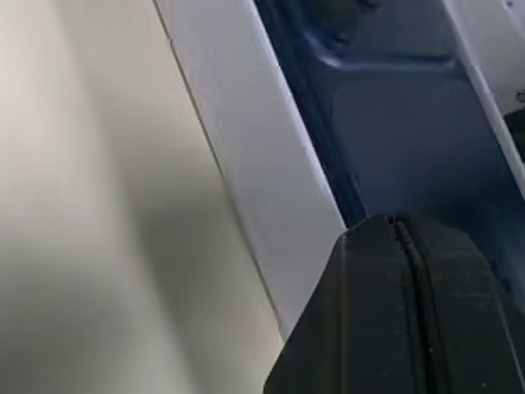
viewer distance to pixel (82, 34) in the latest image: 5.2 inches
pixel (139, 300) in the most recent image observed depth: 4.5 inches
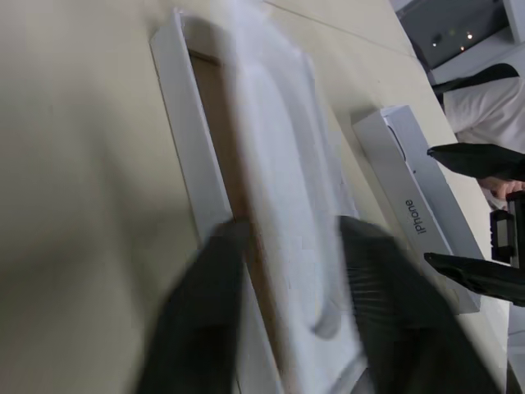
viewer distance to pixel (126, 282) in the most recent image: 4.4 inches
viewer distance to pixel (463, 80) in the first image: 7.7 inches
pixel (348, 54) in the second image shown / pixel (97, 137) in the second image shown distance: 13.0 inches
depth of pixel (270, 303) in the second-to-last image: 5.3 inches
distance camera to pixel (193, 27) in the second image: 6.1 inches
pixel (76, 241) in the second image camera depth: 4.2 inches
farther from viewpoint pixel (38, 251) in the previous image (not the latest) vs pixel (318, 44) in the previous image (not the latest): pixel (318, 44) in the previous image (not the latest)
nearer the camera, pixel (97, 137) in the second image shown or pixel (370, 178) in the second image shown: pixel (97, 137) in the second image shown
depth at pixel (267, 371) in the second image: 4.3 inches
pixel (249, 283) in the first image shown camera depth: 5.2 inches
